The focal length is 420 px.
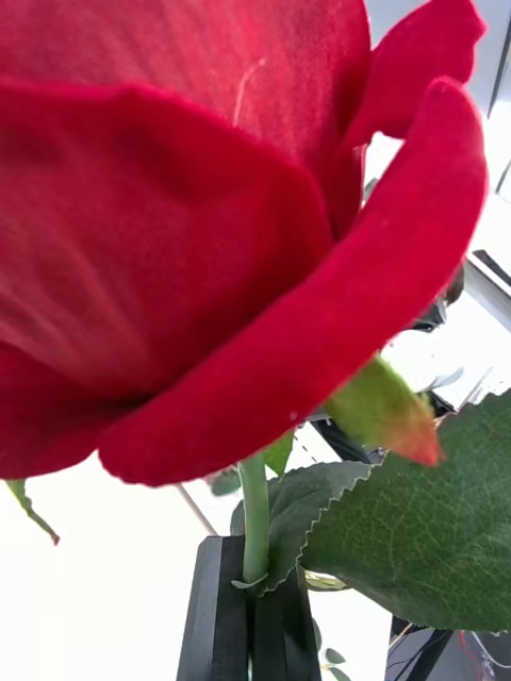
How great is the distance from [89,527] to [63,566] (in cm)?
5.2

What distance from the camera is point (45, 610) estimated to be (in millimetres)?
361

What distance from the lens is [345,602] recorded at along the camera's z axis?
64.8 cm

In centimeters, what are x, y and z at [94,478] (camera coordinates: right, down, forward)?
(-19.1, 16.6, 50.0)

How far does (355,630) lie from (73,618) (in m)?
0.437

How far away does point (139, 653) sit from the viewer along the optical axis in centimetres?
38.8

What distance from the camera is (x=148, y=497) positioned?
534 millimetres

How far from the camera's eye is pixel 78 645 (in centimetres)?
35.9

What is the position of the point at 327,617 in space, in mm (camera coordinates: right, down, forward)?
(107, 400, 595)

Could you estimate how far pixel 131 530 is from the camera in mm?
480

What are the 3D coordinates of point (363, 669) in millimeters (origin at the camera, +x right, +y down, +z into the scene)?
(152, 455, 569)

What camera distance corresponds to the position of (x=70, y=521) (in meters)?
0.437

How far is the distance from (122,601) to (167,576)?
6.5 centimetres

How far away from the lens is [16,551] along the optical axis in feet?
1.246

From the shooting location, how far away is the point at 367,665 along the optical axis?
1.909 feet

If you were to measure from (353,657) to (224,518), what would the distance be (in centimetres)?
26.2
